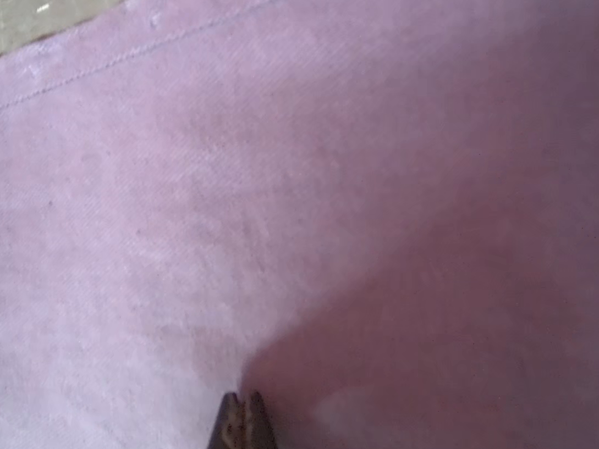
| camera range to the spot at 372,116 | 8.8 centimeters |
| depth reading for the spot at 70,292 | 11.3 centimeters |
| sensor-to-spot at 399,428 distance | 9.0 centimeters |
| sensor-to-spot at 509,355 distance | 8.3 centimeters |
